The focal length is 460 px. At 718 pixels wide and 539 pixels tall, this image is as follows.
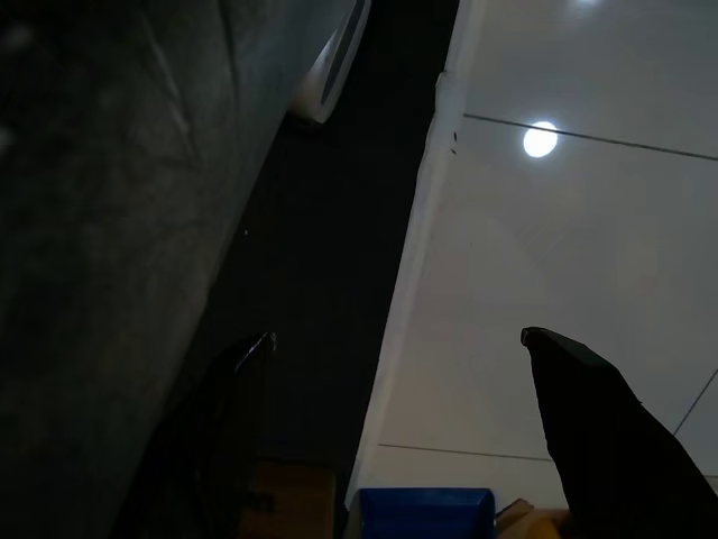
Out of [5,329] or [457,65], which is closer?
[5,329]

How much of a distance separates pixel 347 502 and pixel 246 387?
33.41 inches

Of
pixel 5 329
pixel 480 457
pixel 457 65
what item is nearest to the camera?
pixel 5 329

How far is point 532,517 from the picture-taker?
2.769 ft

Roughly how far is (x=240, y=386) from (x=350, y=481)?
813mm

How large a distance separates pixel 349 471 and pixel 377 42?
676 mm

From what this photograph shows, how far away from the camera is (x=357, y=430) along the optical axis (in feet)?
2.48

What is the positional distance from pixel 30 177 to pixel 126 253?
0.060 ft

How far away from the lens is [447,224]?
58.9cm

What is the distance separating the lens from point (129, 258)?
3.01 inches

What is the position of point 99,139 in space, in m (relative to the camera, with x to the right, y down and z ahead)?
(-0.039, -0.019, 0.068)

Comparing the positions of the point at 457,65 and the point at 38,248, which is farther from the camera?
the point at 457,65

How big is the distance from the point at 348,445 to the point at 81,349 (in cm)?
76.3

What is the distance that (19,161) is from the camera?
60mm

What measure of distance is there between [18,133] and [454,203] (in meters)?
0.55

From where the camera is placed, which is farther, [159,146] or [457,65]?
[457,65]

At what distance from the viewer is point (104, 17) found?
2.72 inches

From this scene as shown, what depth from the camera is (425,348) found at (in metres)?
0.68

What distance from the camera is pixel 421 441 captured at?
2.538 ft

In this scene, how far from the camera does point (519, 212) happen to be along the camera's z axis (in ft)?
1.92

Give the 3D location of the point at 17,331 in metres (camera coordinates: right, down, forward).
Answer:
(-0.046, 0.009, 0.061)

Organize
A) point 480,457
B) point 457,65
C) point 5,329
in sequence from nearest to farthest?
point 5,329 < point 457,65 < point 480,457

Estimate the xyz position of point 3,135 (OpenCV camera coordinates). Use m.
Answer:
(-0.047, -0.017, 0.060)
